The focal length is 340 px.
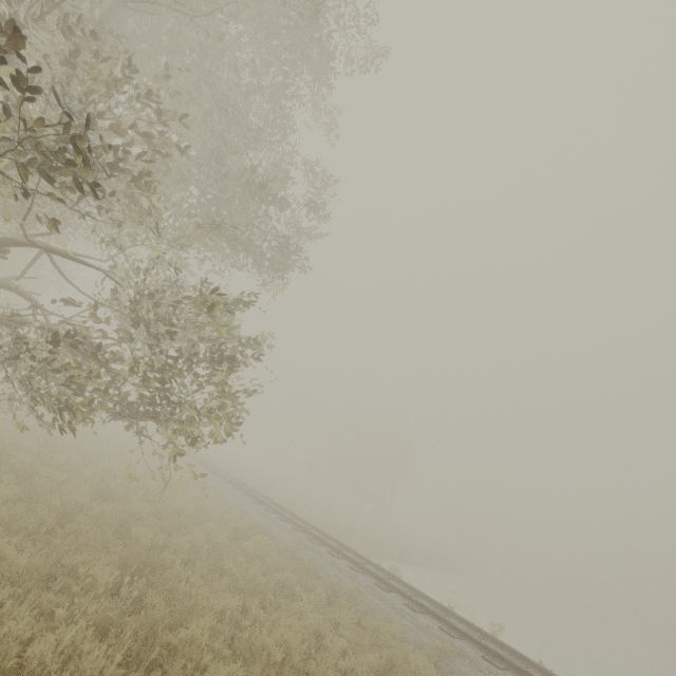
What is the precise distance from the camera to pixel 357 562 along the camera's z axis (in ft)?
41.1

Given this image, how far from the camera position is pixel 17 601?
4664 mm

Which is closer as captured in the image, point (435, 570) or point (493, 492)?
point (435, 570)

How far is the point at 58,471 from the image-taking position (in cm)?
905

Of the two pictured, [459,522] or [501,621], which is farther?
[459,522]

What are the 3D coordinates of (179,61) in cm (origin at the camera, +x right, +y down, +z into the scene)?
(-468, -813, 995)

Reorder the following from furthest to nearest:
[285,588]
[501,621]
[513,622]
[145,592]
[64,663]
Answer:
[513,622] > [501,621] > [285,588] > [145,592] > [64,663]

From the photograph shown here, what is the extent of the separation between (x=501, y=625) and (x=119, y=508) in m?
13.2

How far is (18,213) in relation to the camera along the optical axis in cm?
888

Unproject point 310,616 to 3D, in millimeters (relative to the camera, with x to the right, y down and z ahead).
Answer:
(-616, 6124, 7438)

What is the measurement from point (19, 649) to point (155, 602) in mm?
1736

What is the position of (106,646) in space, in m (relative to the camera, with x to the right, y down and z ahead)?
(-2.88, 3.84, 4.20)

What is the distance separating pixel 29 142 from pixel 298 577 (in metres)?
11.1

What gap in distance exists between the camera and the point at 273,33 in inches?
364

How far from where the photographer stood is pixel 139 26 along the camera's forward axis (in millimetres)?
9359

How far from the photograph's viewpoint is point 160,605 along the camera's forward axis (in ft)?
17.7

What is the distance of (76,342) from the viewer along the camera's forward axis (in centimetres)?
541

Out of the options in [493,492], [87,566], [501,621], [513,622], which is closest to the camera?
[87,566]

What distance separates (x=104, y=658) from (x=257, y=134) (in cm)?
1231

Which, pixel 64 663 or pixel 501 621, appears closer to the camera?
pixel 64 663

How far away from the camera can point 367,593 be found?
34.8ft
